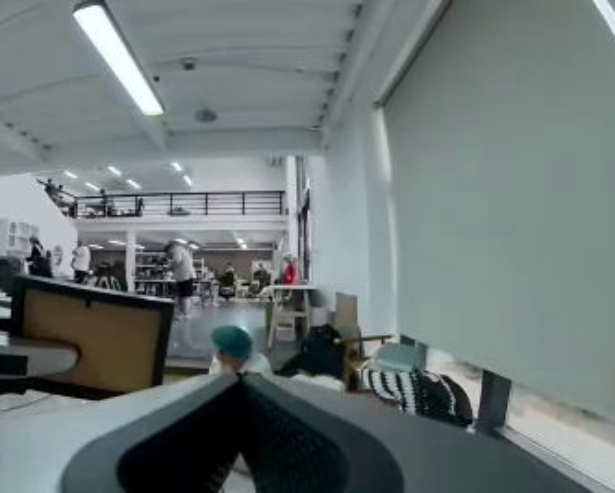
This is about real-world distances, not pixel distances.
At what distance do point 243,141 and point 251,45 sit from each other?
4.641ft

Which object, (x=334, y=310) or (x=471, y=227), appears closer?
(x=471, y=227)

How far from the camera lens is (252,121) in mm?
3027

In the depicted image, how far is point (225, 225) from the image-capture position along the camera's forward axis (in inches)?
197.51

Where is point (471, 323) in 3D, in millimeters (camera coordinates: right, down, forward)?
(823, 374, 1324)

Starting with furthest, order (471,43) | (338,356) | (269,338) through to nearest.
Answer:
(269,338) → (338,356) → (471,43)

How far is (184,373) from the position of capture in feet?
8.61

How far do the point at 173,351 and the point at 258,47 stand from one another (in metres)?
3.38

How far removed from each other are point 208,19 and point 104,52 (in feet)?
2.45

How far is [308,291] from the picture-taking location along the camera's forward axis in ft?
11.64

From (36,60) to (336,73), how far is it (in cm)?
260.5

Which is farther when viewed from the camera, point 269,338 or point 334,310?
point 269,338

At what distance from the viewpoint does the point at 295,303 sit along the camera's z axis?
3.66m

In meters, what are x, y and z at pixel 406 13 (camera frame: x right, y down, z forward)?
(0.645, -1.345, 1.370)

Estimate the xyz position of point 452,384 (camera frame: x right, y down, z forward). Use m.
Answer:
(0.644, 0.583, 1.116)

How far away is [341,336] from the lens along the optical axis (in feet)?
8.21

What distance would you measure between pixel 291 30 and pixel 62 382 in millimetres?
2337

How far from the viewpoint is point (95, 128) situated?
2559 millimetres

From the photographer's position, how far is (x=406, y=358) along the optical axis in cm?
127.4

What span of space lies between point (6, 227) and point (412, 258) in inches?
260.55

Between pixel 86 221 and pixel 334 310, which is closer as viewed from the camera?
pixel 334 310

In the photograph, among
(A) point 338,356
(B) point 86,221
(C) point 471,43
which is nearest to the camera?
(C) point 471,43

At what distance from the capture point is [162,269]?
15.680ft
